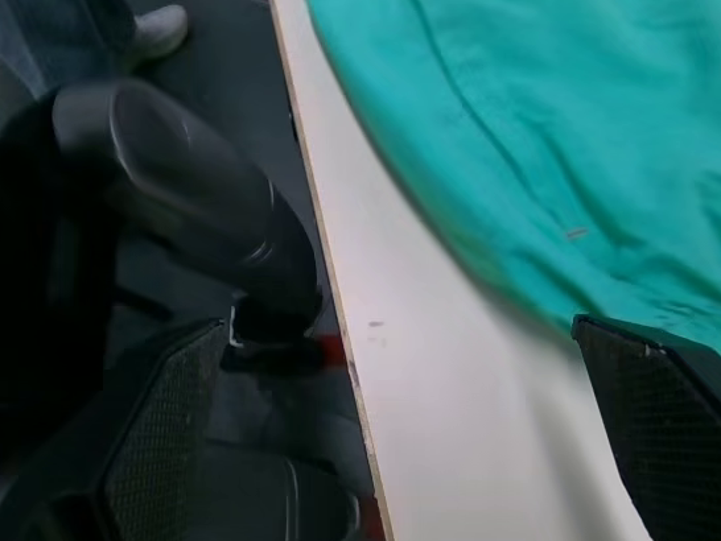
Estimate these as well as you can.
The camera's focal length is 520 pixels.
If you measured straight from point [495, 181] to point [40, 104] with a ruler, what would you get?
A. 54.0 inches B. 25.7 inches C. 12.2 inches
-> C
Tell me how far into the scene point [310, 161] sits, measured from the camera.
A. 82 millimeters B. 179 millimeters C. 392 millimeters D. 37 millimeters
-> B
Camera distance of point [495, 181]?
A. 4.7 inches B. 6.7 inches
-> B
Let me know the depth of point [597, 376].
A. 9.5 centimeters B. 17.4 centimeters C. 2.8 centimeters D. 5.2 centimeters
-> A
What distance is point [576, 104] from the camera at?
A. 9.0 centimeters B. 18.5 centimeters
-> B
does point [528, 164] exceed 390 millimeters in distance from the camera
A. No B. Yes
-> A
